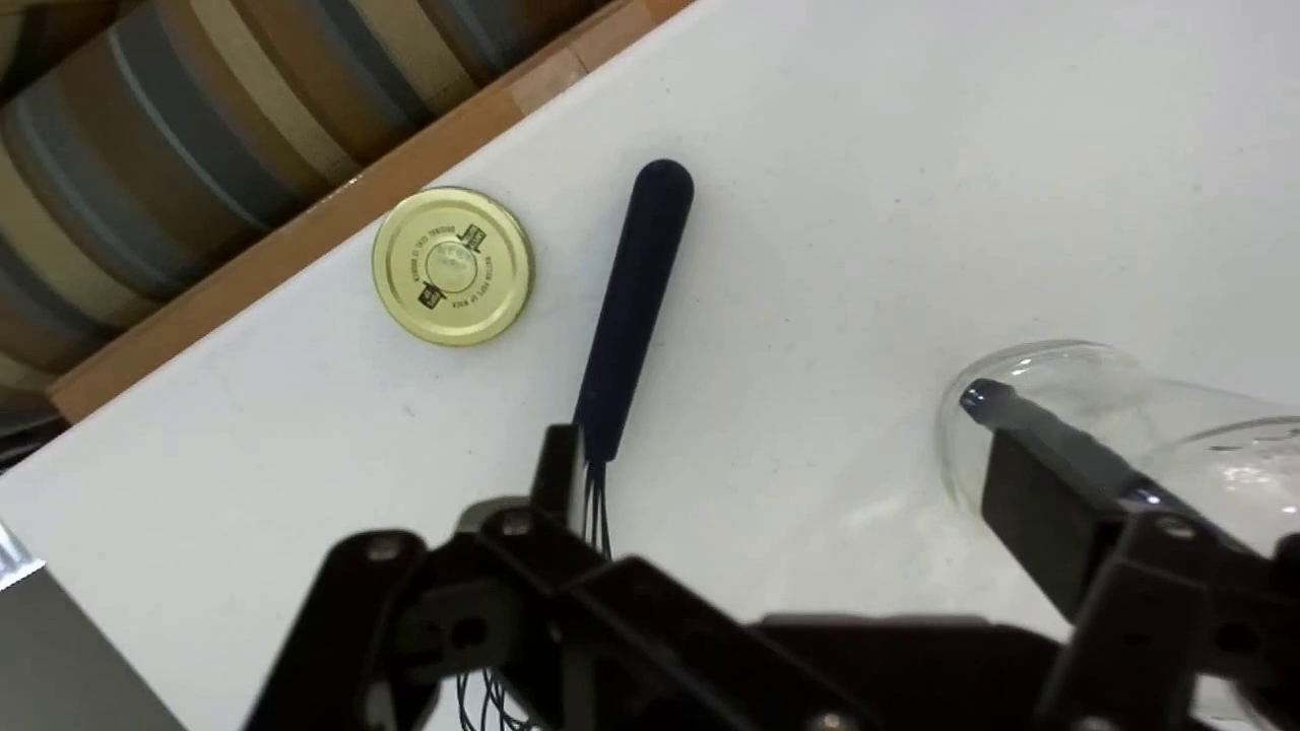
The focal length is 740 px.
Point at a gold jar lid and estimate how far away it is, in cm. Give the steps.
Position in the image: (453, 255)
Edges: (373, 266), (531, 266)
Apparent span = 531 - 373 = 158 px
Real span ≈ 6.6 cm
Distance from the camera = focal length · real span / apparent span = 740 · 6.6 / 158 = 30.9 cm
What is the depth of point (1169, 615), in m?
0.088
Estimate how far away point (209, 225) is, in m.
0.378
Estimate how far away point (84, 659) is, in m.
0.776
